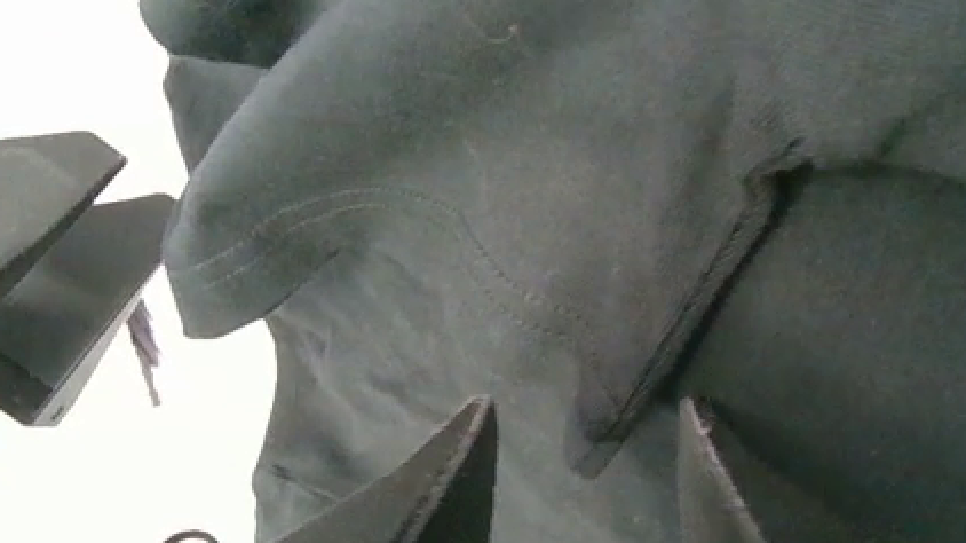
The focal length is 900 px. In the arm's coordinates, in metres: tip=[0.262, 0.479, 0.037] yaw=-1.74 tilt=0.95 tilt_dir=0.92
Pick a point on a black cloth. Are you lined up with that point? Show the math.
Black cloth: at (575, 46)
Spot straight below the gripper: (620, 402)
Gap right in the picture ≈ -0.008 m
Gap up in the picture ≈ 0.058 m
Picture right, in the arm's axes = (cos(yaw), sin(yaw)) = (cos(-1.74), sin(-1.74)) = (-0.168, -0.986)
Picture up, in the arm's axes = (-sin(yaw), cos(yaw)) = (0.986, -0.168)
Move = gap right × picture right + gap up × picture up = -0.008 × (-0.168, -0.986) + 0.058 × (0.986, -0.168) = (0.059, -0.002) m
Target = tip + move = (0.262, 0.479) + (0.059, -0.002) = (0.321, 0.477) m
Distance to move = √(0.059² + (-0.002)²) = 0.059 m
Lined up (within 0.02 m)? 0.059 ≥ 0.02, so no
